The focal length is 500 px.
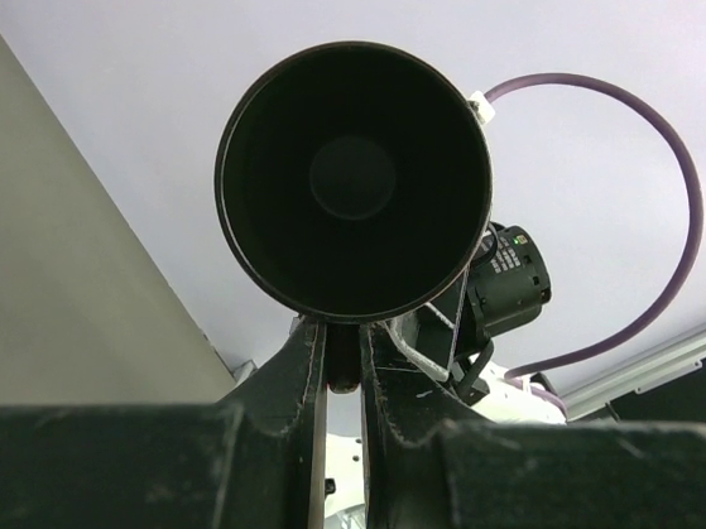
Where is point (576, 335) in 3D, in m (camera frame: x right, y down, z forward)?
(0.343, 0.108, 0.763)

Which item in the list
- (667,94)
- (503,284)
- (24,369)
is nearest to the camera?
(503,284)

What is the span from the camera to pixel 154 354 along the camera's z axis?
0.585 meters

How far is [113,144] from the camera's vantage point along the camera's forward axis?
0.710m

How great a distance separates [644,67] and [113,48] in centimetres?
73.0

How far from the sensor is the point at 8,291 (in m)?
0.435

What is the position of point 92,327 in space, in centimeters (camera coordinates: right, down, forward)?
(-27.5, 6.7, 51.3)

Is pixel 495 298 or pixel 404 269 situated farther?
pixel 495 298

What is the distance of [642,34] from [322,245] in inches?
27.69

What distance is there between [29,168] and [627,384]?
0.874m

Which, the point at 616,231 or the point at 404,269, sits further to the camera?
the point at 616,231

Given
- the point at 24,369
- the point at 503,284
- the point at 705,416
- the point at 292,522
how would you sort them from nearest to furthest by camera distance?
1. the point at 292,522
2. the point at 503,284
3. the point at 24,369
4. the point at 705,416

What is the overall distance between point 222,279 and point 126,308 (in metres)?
0.193

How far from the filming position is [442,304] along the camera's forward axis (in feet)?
0.742

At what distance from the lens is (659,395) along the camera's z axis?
83.0cm

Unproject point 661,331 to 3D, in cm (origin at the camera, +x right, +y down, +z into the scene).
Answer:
(47.1, 10.2, 76.0)

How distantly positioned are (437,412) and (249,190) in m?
0.075

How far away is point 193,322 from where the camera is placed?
70.5 cm

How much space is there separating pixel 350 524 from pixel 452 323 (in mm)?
692

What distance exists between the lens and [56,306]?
481mm

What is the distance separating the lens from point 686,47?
0.650 m

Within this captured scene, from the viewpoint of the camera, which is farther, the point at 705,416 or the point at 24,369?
the point at 705,416

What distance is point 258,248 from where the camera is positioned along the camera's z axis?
12.0cm
